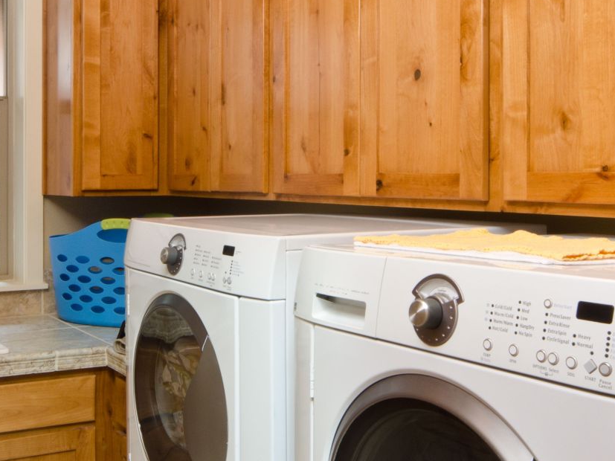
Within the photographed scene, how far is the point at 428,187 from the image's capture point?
1.99 m

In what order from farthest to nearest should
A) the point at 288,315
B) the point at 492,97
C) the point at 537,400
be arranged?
the point at 492,97 → the point at 288,315 → the point at 537,400

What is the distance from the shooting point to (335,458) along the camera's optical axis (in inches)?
53.1

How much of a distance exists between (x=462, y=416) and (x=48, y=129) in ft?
7.50

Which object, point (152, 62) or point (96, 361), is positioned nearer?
point (96, 361)

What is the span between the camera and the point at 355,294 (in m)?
1.31

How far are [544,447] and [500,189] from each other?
2.93 feet

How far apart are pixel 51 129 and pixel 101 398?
1035mm

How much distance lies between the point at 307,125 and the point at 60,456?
3.71ft

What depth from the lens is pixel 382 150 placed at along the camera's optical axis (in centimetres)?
210

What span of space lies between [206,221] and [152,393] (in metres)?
0.40

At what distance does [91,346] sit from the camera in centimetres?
250

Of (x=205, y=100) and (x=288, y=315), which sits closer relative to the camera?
(x=288, y=315)

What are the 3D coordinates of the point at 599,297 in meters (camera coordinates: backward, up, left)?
(-0.99, -0.07, -0.31)

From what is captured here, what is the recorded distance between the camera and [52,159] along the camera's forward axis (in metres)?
3.02

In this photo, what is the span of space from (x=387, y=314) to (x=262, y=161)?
4.37 ft

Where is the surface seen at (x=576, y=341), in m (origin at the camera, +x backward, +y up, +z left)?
(-1.00, -0.12, -0.29)

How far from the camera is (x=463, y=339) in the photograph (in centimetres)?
113

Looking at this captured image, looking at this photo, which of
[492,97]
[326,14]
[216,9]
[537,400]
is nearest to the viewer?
[537,400]

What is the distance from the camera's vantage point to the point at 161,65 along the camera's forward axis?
3026 mm

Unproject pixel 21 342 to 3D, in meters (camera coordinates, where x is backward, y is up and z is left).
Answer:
(-2.57, -0.33, 0.85)

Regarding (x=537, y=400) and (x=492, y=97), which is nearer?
(x=537, y=400)

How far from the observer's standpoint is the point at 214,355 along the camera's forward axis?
167cm
